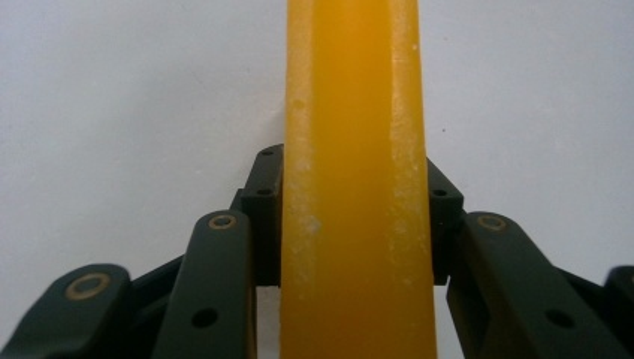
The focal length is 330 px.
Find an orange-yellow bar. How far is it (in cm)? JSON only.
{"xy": [358, 283], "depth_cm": 6.9}
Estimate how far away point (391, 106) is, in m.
0.08
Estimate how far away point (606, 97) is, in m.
0.16
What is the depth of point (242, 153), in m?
0.13
